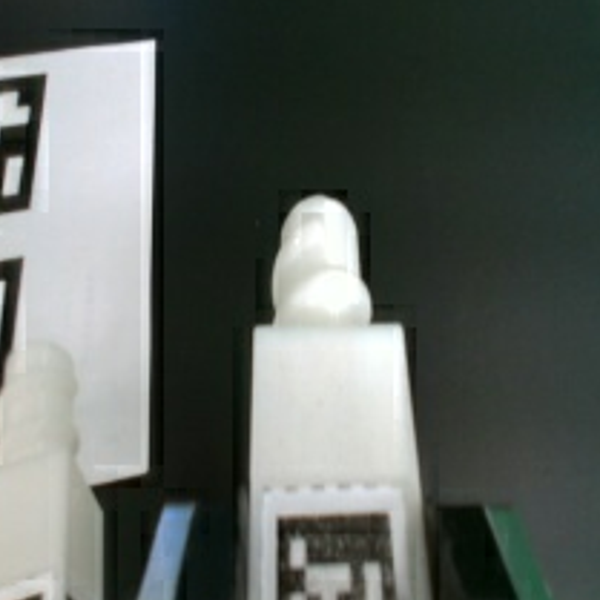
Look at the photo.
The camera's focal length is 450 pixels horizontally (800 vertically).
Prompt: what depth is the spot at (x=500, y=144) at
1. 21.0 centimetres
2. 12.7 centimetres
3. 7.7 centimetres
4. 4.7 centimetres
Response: 1

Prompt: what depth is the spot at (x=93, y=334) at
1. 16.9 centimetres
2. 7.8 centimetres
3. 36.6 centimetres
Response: 1

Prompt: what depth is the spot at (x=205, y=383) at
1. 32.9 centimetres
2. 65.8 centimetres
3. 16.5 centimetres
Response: 3

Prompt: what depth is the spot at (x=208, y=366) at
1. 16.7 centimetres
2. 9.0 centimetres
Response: 1

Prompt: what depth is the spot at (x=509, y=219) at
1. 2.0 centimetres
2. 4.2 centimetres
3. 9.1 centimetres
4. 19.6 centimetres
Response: 4

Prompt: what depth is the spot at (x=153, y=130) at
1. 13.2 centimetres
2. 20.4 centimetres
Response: 2

